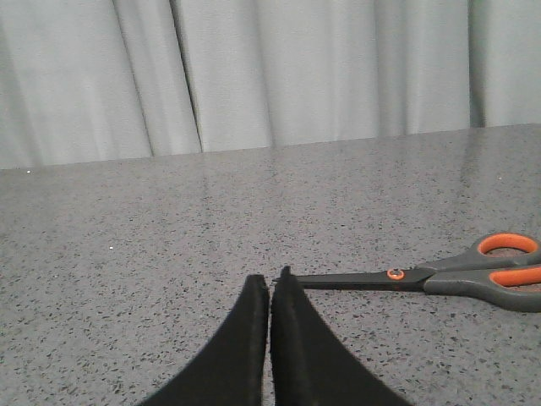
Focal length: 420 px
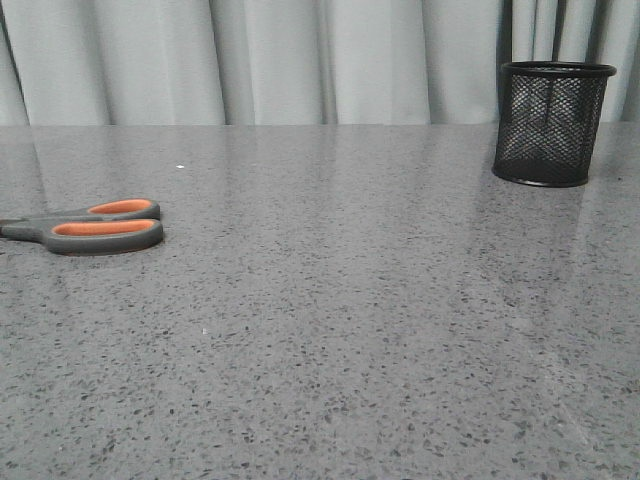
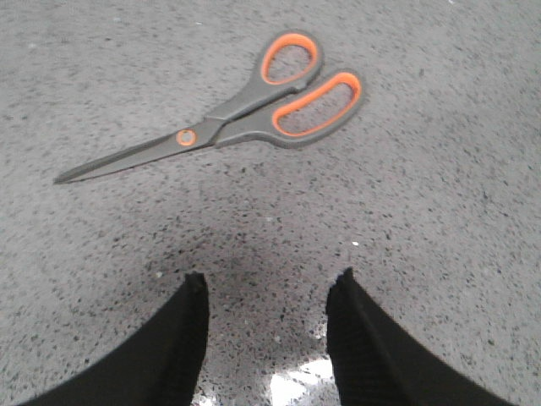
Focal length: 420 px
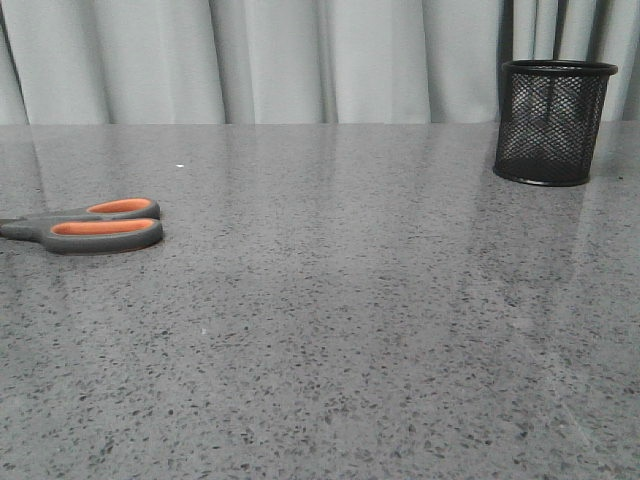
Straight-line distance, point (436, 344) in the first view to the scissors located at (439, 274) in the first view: 55 mm.
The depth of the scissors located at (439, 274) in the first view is 269 mm.
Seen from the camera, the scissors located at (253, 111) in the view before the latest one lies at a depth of 272 mm.
